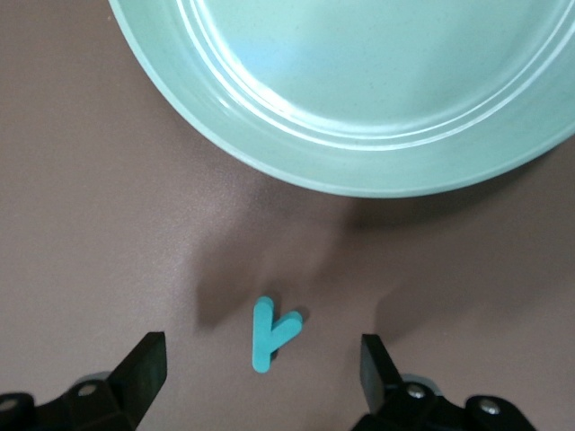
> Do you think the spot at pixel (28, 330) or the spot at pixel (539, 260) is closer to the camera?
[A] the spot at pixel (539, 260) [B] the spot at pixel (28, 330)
A
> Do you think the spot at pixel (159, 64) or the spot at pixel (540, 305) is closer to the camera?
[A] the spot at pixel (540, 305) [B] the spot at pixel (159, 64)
B
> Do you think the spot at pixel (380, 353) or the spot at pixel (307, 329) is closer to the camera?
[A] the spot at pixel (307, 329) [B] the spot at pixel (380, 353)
B
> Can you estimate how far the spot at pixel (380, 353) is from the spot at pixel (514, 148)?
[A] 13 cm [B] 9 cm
B
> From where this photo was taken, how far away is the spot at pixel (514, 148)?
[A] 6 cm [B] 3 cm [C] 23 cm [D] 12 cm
D
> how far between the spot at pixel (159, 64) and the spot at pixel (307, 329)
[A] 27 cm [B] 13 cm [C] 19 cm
B
